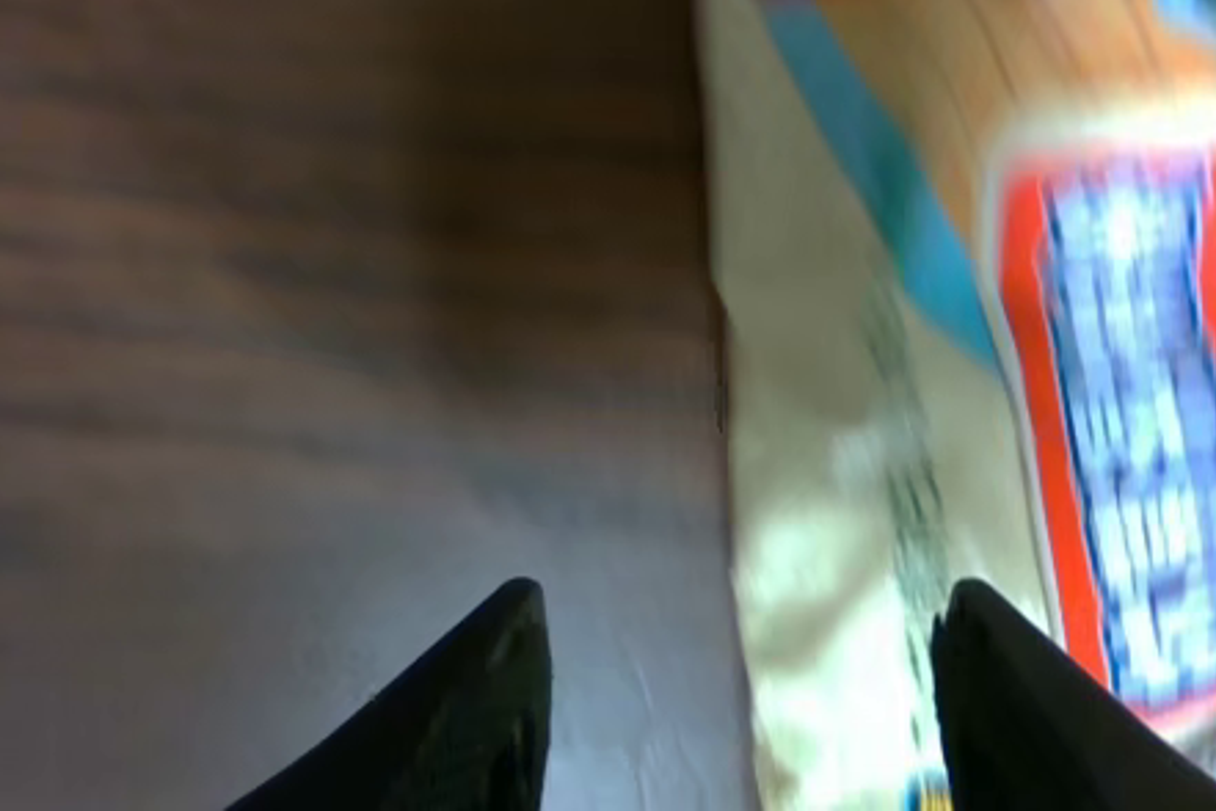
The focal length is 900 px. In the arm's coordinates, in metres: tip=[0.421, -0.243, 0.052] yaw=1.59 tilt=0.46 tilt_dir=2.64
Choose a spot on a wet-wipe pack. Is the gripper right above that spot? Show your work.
Wet-wipe pack: pixel (1073, 28)
Going straight down, the gripper lands at: (649, 496)
Gap right in the picture: about 0.049 m
Gap up in the picture: about 0.070 m
Picture right, in the arm's axes = (cos(yaw), sin(yaw)) = (cos(1.59), sin(1.59)) = (-0.019, 1.000)
Picture up, in the arm's axes = (-sin(yaw), cos(yaw)) = (-1.000, -0.019)
Move = gap right * picture right + gap up * picture up = 0.049 * (-0.019, 1.000) + 0.070 * (-1.000, -0.019) = (-0.071, 0.048) m
Target = tip + move = (0.421, -0.243) + (-0.071, 0.048) = (0.350, -0.195) m
Length of the move = sqrt((-0.071)^2 + 0.048^2) = 0.086 m
Lined up (within 0.02 m)? 0.086 >= 0.02, so no
